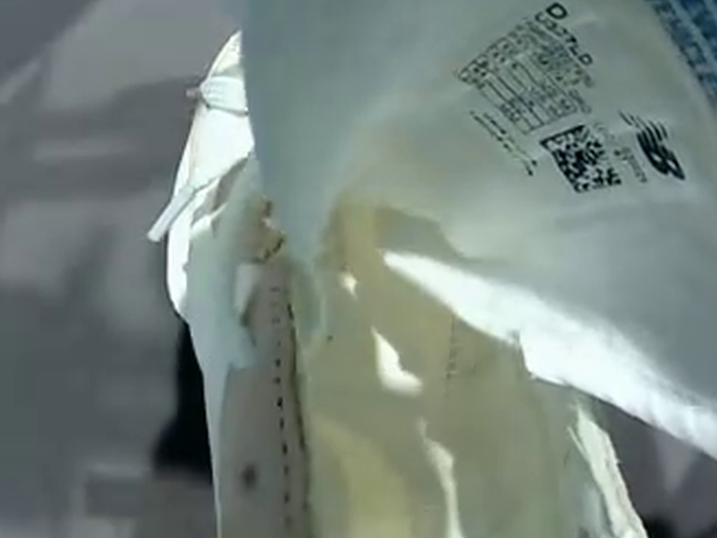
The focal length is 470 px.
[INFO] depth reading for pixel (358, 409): 0.152 m
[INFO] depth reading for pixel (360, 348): 0.157 m
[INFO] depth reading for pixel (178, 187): 0.174 m
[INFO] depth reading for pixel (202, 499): 0.143 m
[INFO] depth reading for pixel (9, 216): 0.165 m
